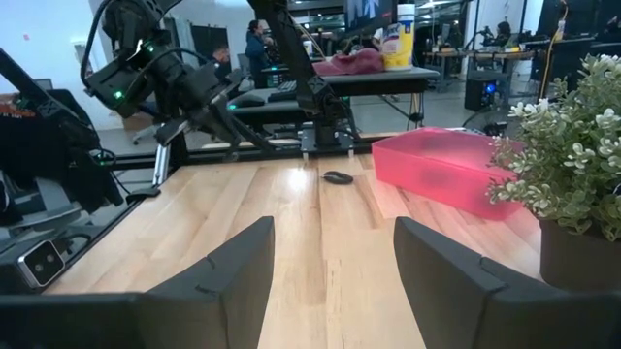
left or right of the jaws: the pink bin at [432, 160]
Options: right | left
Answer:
right
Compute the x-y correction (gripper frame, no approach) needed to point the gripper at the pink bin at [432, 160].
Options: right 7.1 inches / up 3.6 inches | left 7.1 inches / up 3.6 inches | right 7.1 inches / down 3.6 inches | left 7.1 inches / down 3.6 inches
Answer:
right 7.1 inches / down 3.6 inches
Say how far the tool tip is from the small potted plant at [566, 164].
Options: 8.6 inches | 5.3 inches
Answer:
8.6 inches
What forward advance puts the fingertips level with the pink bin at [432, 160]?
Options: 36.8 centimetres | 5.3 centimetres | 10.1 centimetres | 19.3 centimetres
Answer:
36.8 centimetres
